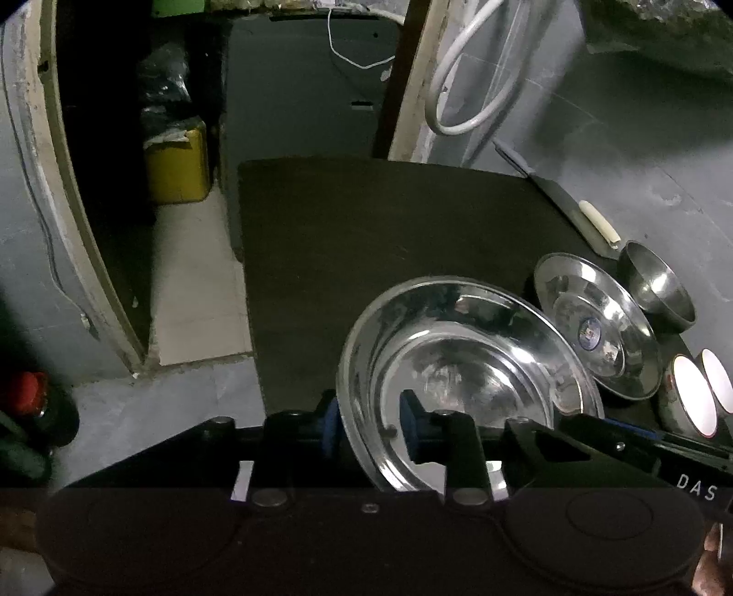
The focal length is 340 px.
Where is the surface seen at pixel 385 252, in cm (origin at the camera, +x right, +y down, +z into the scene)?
(1.0, -4.7, 26.6)

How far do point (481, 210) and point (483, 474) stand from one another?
33.3 centimetres

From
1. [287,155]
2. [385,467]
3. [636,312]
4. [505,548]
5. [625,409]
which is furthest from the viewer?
[287,155]

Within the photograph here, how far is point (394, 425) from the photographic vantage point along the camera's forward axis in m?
0.157

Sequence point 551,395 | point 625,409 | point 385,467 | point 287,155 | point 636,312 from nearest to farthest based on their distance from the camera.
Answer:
1. point 385,467
2. point 551,395
3. point 625,409
4. point 636,312
5. point 287,155

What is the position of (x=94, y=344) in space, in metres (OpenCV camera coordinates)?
(-0.758, 0.085, 0.702)

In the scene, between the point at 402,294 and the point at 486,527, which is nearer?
the point at 486,527

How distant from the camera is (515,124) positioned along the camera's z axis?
52.9 centimetres

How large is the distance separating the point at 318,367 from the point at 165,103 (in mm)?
1435

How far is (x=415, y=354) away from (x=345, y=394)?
54mm

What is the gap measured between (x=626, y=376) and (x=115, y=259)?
1.006m

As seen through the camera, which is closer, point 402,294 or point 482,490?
point 482,490

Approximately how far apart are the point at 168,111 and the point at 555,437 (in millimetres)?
1542

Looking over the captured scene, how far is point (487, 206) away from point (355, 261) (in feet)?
0.645

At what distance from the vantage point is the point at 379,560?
0.144ft

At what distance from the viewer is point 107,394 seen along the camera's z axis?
79.7cm

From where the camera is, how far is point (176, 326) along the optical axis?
1003mm

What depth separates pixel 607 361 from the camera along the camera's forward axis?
243 mm

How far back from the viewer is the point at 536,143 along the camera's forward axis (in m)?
0.499

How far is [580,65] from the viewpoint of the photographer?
36.0 cm

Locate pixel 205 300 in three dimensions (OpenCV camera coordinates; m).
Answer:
(-0.583, -0.044, 1.093)

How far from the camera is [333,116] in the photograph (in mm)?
884
